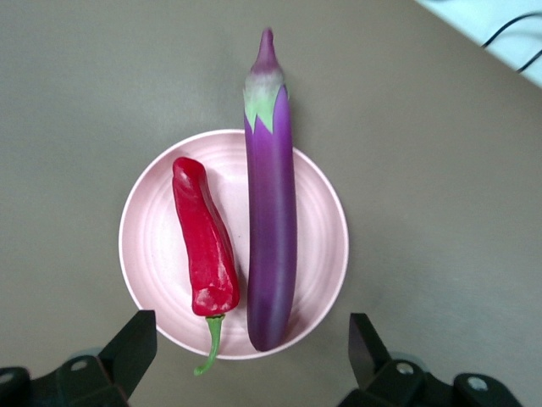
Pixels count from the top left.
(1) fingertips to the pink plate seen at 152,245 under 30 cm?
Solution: yep
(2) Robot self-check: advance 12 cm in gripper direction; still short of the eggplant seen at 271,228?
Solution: nope
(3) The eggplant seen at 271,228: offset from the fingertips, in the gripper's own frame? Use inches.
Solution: In the end effector's own frame, reaching the eggplant seen at 271,228 takes a move of 0.3 in to the right, 1.5 in up and 3.6 in forward.
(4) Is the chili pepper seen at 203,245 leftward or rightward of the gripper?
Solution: Aligning the TCP with the chili pepper seen at 203,245 requires a shift to the left.
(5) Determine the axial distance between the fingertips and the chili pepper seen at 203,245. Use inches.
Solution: Projected onto the approach axis, the distance from the fingertips to the chili pepper seen at 203,245 comes to 4.2 in.
